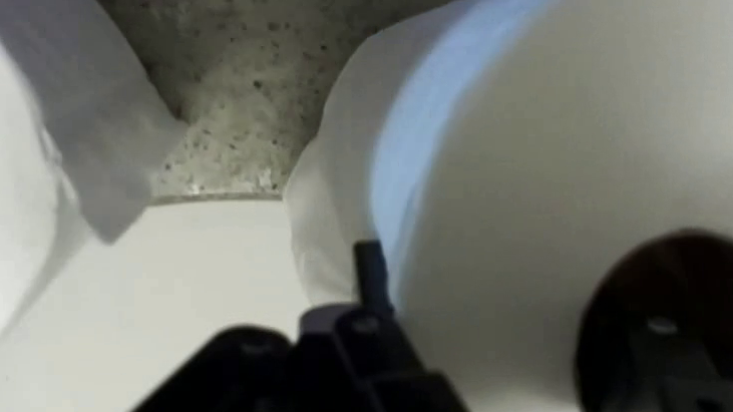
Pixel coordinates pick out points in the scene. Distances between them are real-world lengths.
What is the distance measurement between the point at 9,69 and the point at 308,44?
0.13 metres

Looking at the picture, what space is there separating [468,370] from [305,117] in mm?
146

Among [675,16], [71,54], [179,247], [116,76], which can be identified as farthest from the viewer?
[179,247]

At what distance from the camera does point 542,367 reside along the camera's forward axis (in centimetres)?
14.1

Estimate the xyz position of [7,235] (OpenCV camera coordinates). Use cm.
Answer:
(-7.5, 0.6, 15.0)

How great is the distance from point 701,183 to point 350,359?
0.07 m

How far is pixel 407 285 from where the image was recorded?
0.14 metres

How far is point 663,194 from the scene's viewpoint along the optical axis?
0.13 m

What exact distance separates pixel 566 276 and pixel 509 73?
0.04m

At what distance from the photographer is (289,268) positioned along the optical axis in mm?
289

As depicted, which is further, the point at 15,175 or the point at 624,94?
the point at 15,175

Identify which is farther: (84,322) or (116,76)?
(84,322)

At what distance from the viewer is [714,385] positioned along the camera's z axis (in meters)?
0.10

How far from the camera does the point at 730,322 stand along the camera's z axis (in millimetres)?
145

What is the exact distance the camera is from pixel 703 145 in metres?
0.13

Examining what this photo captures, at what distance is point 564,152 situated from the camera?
0.13m

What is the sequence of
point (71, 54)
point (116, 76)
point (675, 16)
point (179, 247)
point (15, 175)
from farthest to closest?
point (179, 247), point (116, 76), point (71, 54), point (15, 175), point (675, 16)

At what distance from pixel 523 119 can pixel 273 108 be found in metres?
0.15

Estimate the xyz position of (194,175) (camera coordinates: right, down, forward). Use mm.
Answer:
(-64, -11, 269)

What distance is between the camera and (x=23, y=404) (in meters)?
0.31

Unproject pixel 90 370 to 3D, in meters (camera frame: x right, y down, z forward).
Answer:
(-0.116, 0.069, 0.303)

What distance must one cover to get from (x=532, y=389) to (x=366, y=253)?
0.04 metres
